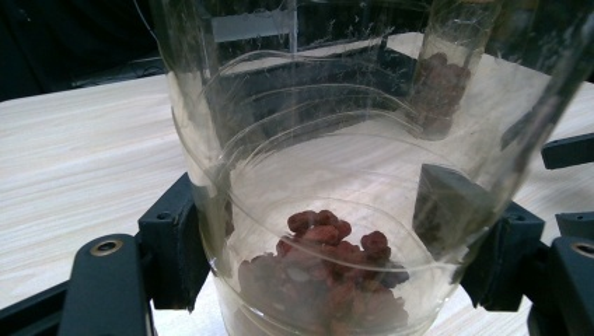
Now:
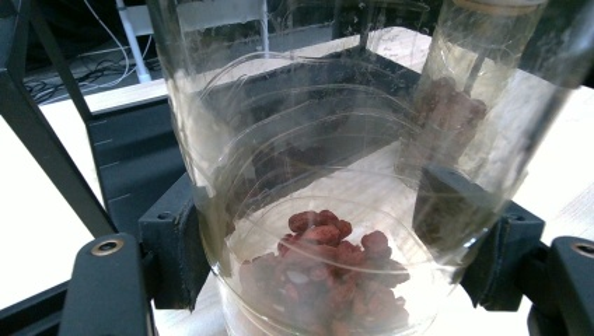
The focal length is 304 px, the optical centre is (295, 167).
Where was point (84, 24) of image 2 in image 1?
[137, 34]
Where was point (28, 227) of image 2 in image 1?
[144, 144]
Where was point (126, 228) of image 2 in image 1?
hidden
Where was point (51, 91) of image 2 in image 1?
hidden
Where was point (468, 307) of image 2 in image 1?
hidden
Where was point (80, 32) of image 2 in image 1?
[132, 41]
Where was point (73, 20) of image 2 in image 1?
[128, 30]
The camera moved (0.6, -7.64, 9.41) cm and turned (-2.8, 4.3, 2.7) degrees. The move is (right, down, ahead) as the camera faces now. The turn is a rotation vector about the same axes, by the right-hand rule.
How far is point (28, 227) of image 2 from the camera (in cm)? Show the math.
In image 1: (144, 144)
Lens distortion: small
Without the rotation = (144, 144) rotated by (2.8, -4.3, -2.7) degrees = (112, 136)
Shift in y = 136 − 227 = -91 px
Pixels from centre = 136 − 167 = -31 px
Depth = (focal length × move down − pixels from centre × move ahead) ÷ shift = (304 × (-7.64) − (-31) × 9.41) ÷ (-91) = (-2322.56 − (-291.71)) ÷ (-91) = -2030.85 ÷ (-91) = 22.3 cm
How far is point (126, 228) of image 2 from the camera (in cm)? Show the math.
In image 1: hidden, so can't triangulate
Depth ≈ 20.6 cm
